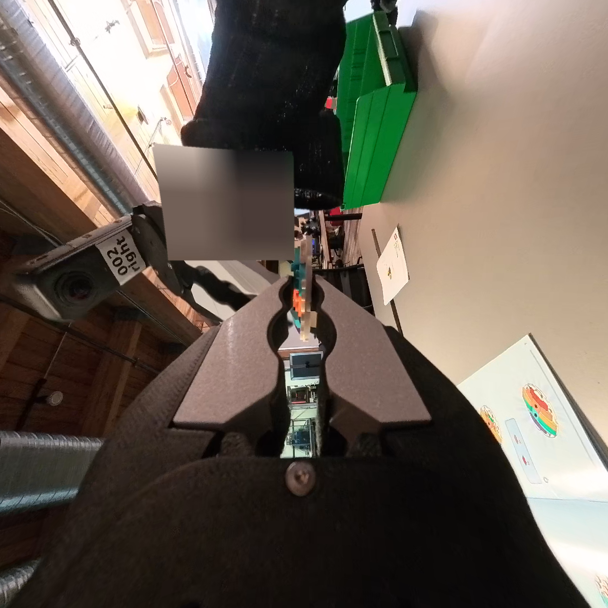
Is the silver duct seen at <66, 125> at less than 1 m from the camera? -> no
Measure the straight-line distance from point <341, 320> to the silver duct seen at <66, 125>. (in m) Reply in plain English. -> It comes to 2.82 m.
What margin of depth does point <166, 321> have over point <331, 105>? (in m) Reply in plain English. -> My estimate is 2.79 m.
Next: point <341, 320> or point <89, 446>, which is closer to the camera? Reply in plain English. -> Point <341, 320> is closer.
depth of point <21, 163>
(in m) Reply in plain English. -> The camera is 1.77 m from point <21, 163>.
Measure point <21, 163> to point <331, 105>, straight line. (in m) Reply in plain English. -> About 2.24 m, straight-line.
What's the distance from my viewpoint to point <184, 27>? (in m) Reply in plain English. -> Point <184, 27> sits about 4.15 m away.
